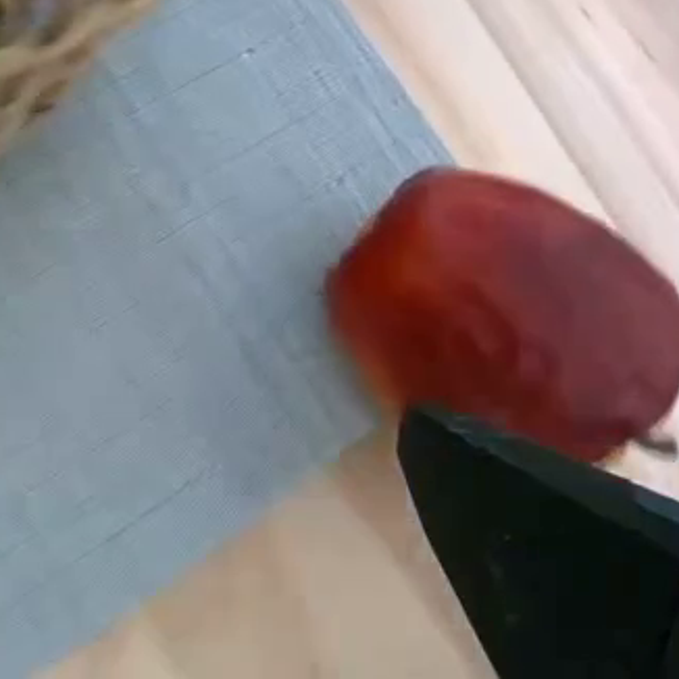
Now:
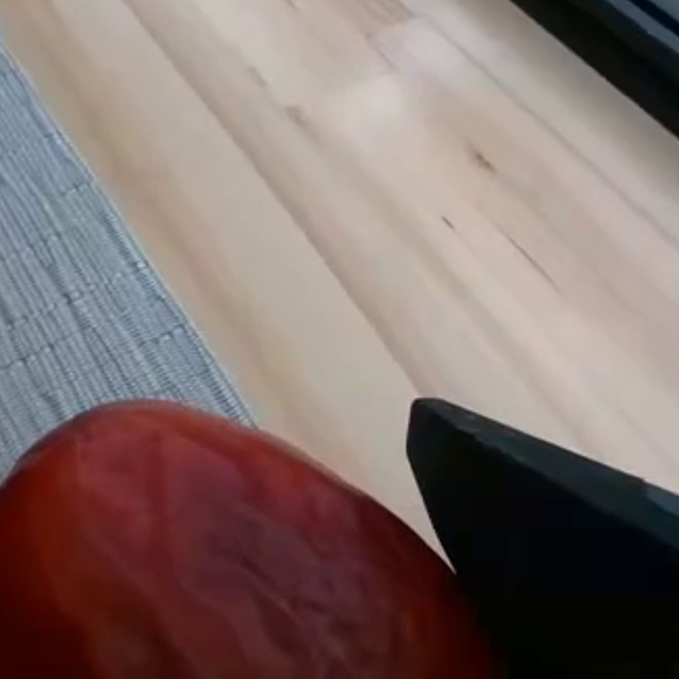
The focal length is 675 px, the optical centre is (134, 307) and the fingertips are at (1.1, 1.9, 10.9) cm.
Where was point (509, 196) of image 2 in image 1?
out of view
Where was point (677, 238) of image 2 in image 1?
out of view
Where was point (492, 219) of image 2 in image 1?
[616, 12]
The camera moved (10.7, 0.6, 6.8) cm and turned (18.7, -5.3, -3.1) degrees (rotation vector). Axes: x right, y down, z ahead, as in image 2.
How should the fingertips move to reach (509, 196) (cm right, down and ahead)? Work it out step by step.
Match in image 1: out of view, so can't triangulate
Depth by eye ≈ 18.2 cm
Right of the camera = (x - centre x) × depth / focal length = (509 - 134) × 18.2 / 675 = 10.1 cm
Down from the camera = (y - centre y) × depth / focal length = (196 - 307) × 18.2 / 675 = -3.0 cm
From the fingertips = (right, down, depth) - fingertips = (10.1, -3.0, 18.2) - (1.1, 1.9, 10.9) = (9.0, -4.9, 7.3) cm
Is that point where the fingertips would close? no
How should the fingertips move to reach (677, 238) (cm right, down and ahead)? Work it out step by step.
Match in image 1: out of view, so can't triangulate
Depth by eye ≈ 17.5 cm
Right of the camera ≈ 14.3 cm
Down from the camera ≈ -1.8 cm
From the fingertips = (right, down, depth) - fingertips = (14.3, -1.8, 17.5) - (1.1, 1.9, 10.9) = (13.2, -3.7, 6.6) cm
Is that point where the fingertips would close? no
